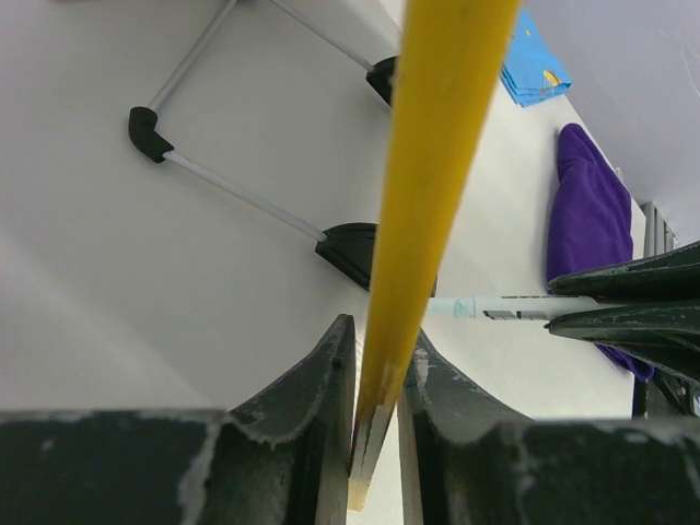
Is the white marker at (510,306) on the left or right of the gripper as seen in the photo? right
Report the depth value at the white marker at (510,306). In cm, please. 18.9
